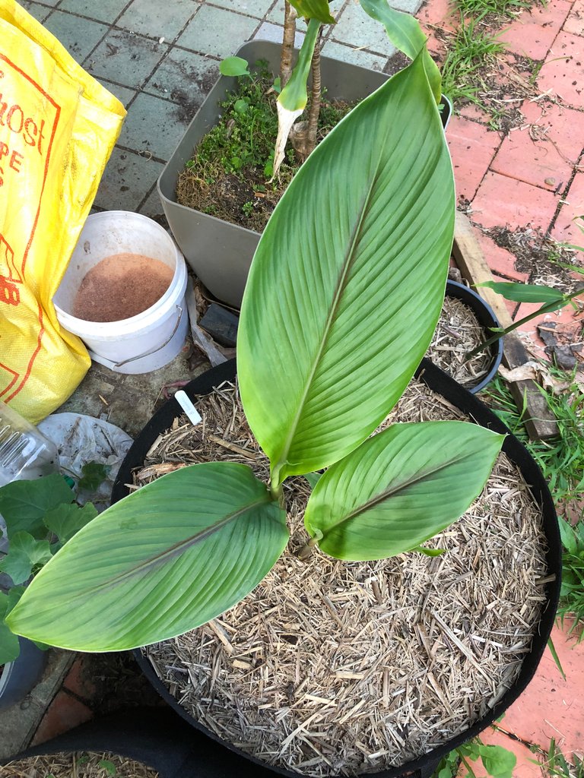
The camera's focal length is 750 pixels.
Operator: Camera-to-wooden plank range?
A) 5.29 m
B) 2.74 m
C) 1.42 m
Robot: C) 1.42 m
Operator: How wide must the gripper open to fit around the white plastic bucket?
A) 0.06 m
B) 0.12 m
C) 0.24 m
D) 0.03 m
Robot: C) 0.24 m
Operator: the large green leaf at x=350, y=279 how wide
A) 0.12 m
B) 0.04 m
C) 0.07 m
D) 0.21 m
Robot: D) 0.21 m
Operator: Work out how long the large green leaf at x=350, y=279 is.
A) 0.89 m
B) 0.49 m
Robot: B) 0.49 m
Operator: Need to know the nearer one: the large green leaf at x=350, y=279 or the grey rectangular planter.
A) the large green leaf
B) the grey rectangular planter
Robot: A) the large green leaf
Operator: Where along the depth axis is the white plastic bucket, counting from the camera?
A) 0.65 m
B) 1.26 m
Robot: B) 1.26 m
